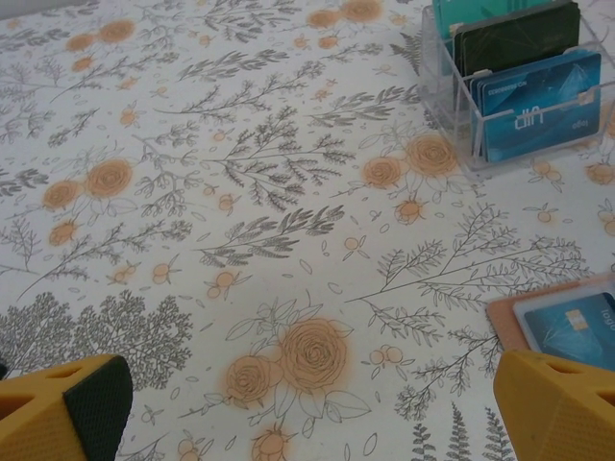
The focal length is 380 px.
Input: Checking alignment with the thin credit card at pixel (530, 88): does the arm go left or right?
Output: right
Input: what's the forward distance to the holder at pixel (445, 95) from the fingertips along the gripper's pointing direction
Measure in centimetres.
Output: 22.7cm
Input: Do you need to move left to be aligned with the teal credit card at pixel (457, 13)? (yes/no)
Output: no
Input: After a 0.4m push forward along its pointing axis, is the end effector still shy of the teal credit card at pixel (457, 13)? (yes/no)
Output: no
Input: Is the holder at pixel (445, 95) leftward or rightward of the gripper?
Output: right
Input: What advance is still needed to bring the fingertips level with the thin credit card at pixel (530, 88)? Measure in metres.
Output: 0.204m
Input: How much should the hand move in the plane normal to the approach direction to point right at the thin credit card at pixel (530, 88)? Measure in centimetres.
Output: right: 15.0cm and up: 5.0cm
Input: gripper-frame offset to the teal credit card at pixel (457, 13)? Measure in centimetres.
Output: right: 10.6cm, up: 9.7cm and forward: 24.1cm
